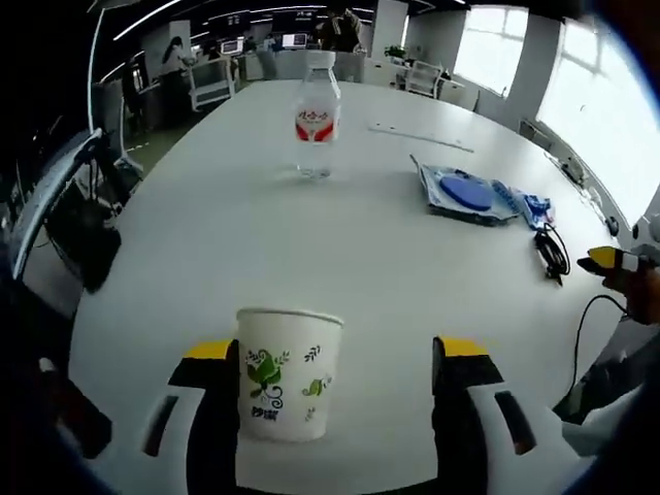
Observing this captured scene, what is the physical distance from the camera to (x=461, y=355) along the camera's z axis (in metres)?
0.079

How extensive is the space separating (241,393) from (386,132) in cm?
49.4

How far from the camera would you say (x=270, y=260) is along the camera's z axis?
0.210 metres

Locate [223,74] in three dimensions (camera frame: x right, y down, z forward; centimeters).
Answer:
(-118.1, -177.2, 151.2)

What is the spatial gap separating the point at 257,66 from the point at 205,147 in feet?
16.856

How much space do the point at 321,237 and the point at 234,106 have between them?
0.568 m

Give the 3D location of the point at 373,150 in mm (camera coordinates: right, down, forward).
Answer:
(67, -171, 363)

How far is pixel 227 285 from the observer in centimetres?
18.9

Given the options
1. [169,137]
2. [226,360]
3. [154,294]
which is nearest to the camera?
[226,360]

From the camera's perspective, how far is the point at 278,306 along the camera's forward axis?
18.2 cm

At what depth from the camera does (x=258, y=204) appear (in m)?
0.256

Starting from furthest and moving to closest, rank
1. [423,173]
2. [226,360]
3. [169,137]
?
[169,137], [423,173], [226,360]

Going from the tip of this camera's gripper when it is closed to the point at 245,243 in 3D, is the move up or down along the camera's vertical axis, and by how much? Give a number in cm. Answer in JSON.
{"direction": "up", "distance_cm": 5.1}

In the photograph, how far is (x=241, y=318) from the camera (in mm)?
120

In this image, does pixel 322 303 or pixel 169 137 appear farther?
pixel 169 137

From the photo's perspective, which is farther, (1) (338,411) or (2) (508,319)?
(2) (508,319)

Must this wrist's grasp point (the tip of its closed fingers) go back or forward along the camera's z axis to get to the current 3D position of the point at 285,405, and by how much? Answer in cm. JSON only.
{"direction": "back", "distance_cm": 3.4}

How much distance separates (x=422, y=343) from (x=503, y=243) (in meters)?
0.213

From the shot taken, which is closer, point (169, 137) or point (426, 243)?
point (426, 243)

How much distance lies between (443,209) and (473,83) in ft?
12.990

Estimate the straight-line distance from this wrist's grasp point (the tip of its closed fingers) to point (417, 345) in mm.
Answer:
95

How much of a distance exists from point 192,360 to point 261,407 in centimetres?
4.7

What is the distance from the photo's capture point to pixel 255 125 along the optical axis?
0.407 meters

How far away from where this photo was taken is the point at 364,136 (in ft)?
1.300

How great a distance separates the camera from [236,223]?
236 millimetres

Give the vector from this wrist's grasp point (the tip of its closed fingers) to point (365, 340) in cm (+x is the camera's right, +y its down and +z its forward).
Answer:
(2.7, 3.1, 4.6)

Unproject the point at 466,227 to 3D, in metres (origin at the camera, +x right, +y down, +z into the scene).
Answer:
(0.182, -0.024, 0.265)
